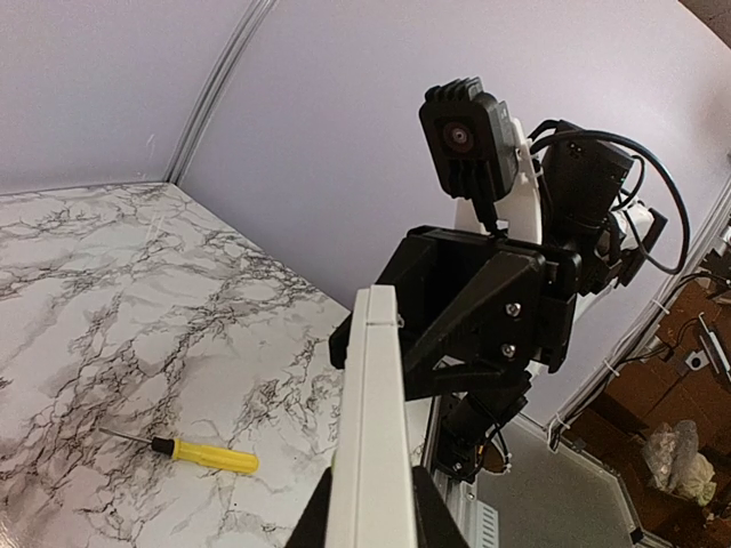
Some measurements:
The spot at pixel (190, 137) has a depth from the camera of 0.757 meters.
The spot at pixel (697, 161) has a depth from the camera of 0.544 meters.
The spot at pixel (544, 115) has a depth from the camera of 0.609 meters.
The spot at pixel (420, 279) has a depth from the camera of 0.192 meters.
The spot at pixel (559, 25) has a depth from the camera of 0.559 meters.
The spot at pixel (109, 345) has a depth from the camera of 0.337 meters.
